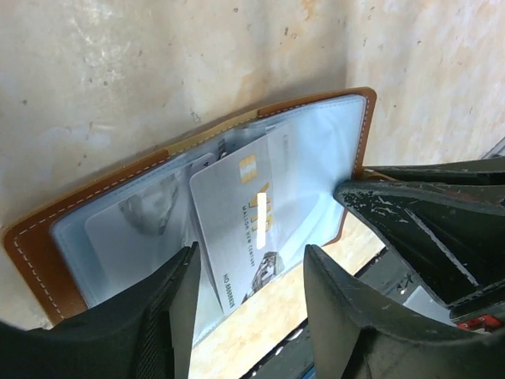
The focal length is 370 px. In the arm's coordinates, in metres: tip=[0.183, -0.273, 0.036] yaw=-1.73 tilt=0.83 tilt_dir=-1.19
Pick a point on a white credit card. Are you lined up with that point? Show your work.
White credit card: pixel (242, 189)
Where the gripper would land, going straight down: (224, 238)
Gap right in the picture ≈ 0.009 m
Gap up in the picture ≈ 0.021 m
Picture right, in the arm's axes = (cos(yaw), sin(yaw)) = (cos(-1.73), sin(-1.73)) = (-0.159, -0.987)
Picture up, in the arm's axes = (-sin(yaw), cos(yaw)) = (0.987, -0.159)
Move = gap right * picture right + gap up * picture up = 0.009 * (-0.159, -0.987) + 0.021 * (0.987, -0.159) = (0.019, -0.012) m
Target = tip + move = (0.183, -0.273) + (0.019, -0.012) = (0.202, -0.285) m
Length of the move = sqrt(0.019^2 + (-0.012)^2) = 0.022 m
Lined up (within 0.02 m)? 0.022 >= 0.02, so no
